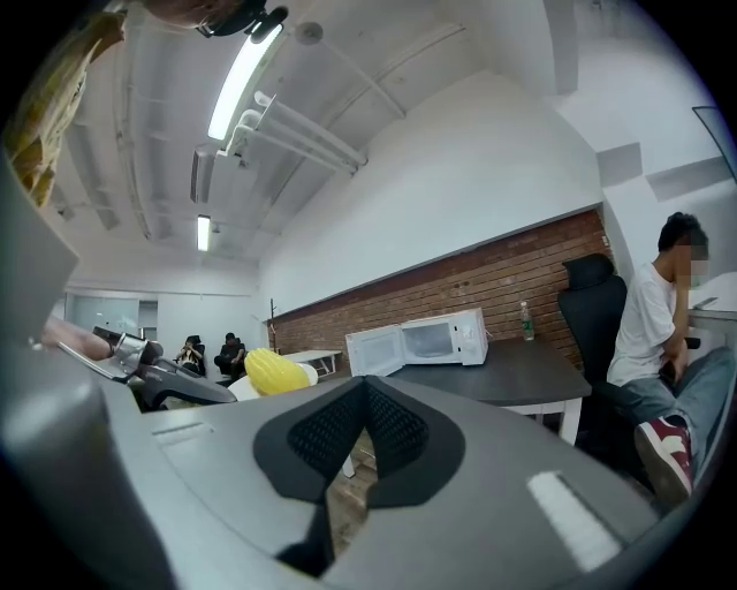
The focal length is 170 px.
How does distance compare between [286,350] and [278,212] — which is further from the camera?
[286,350]

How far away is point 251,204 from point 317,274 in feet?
5.978

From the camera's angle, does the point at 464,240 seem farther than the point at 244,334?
No

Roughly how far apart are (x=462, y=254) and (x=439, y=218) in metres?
0.312

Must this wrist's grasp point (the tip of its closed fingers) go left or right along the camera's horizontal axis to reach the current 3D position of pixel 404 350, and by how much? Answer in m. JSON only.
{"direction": "right", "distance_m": 0.209}

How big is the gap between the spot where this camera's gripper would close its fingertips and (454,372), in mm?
761

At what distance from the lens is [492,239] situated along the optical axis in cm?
95.5

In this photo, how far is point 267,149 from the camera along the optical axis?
158.7 centimetres

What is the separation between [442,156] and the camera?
3.684ft

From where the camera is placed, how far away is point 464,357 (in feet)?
2.324

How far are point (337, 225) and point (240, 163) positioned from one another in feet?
4.296

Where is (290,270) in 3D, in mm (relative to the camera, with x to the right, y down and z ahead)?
(-1314, -354, 2747)

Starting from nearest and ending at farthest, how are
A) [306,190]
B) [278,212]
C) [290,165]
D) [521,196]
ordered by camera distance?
[521,196] < [290,165] < [306,190] < [278,212]

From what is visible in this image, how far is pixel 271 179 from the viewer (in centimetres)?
204.5

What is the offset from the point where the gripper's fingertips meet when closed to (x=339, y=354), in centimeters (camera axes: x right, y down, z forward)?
(-36.2, 71.3, 192.1)

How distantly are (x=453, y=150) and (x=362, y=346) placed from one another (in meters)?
1.548

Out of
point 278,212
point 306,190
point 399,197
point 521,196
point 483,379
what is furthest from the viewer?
point 278,212

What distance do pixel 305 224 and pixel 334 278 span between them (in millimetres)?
1177

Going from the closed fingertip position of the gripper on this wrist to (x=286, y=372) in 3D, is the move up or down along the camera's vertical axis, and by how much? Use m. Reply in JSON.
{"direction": "down", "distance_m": 0.051}

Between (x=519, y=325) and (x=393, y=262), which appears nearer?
(x=519, y=325)

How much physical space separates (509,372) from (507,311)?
0.613 metres

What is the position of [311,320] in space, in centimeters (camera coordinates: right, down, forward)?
(-86.5, 44.1, 250.1)

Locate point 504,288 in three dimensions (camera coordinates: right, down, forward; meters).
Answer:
(0.896, -0.018, 0.982)

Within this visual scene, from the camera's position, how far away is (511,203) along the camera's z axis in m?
0.839

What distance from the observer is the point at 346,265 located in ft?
5.990

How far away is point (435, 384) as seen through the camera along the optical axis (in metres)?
0.618

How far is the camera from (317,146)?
4.600 feet
